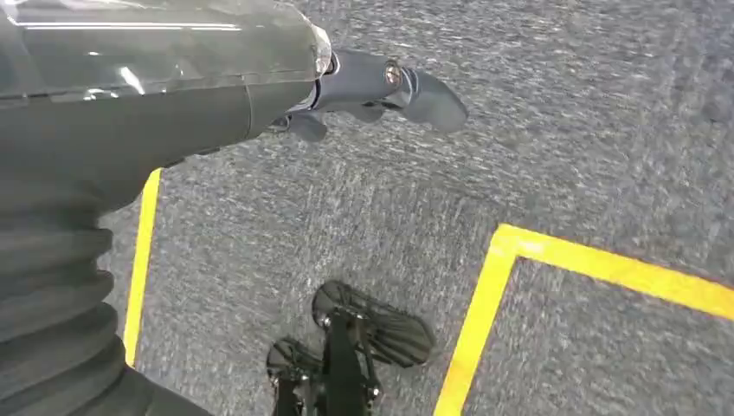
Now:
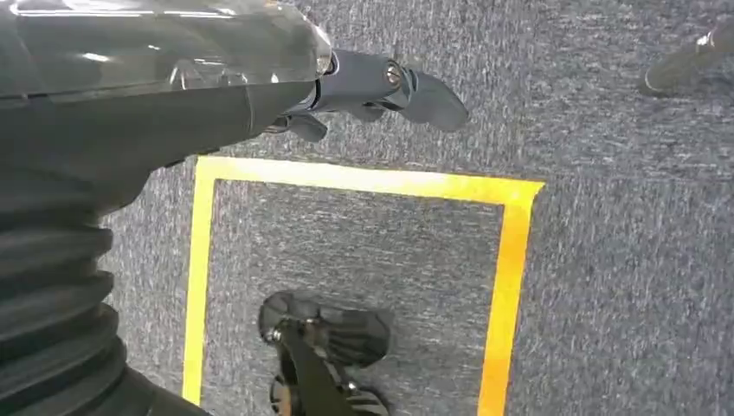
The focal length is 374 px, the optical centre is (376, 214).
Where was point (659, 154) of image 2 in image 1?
out of view
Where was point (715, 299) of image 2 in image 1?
out of view
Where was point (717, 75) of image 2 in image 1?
out of view
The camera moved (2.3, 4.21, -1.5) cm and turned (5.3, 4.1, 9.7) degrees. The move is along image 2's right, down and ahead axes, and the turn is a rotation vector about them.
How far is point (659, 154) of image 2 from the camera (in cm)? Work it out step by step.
In image 1: out of view, so can't triangulate
Estimated depth ≈ 25.9 cm
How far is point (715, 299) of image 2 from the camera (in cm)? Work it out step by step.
In image 1: out of view, so can't triangulate
Estimated depth ≈ 26.3 cm
